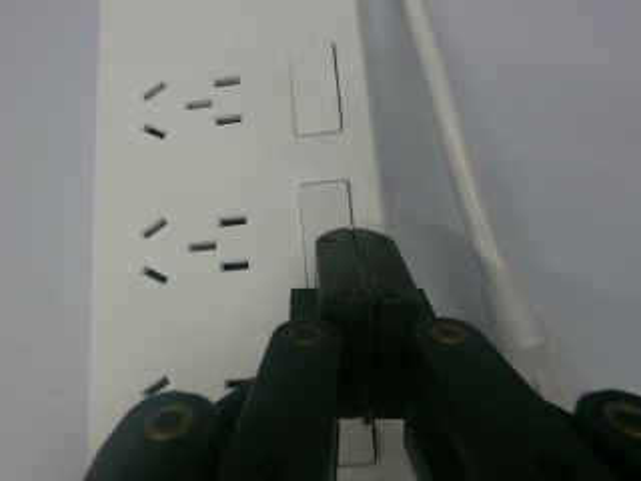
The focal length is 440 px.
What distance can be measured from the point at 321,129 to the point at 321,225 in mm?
28

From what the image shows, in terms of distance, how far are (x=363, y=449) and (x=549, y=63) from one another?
134mm

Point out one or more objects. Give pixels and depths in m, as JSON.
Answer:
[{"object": "rectangular switch", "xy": [323, 213], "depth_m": 0.118}, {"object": "power strip", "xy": [189, 181], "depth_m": 0.126}]

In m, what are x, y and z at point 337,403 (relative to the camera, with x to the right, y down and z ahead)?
(0.002, 0.022, 0.059)

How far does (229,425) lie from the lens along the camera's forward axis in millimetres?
63

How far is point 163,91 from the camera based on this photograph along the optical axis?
0.133 metres

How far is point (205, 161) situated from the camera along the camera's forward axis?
0.127m

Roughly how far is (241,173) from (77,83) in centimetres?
9.3

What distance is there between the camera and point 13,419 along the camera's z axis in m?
0.143

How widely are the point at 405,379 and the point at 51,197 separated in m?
0.145

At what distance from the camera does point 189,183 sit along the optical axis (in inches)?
4.95

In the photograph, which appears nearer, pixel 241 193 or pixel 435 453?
pixel 435 453

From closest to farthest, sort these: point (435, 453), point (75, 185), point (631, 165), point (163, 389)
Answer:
point (435, 453), point (163, 389), point (631, 165), point (75, 185)

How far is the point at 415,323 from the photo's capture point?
74mm

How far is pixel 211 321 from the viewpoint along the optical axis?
116 millimetres

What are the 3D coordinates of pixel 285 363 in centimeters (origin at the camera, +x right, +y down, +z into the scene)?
(-0.5, 1.8, 6.5)

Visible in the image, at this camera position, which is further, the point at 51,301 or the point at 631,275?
the point at 51,301

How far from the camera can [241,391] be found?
0.071 meters
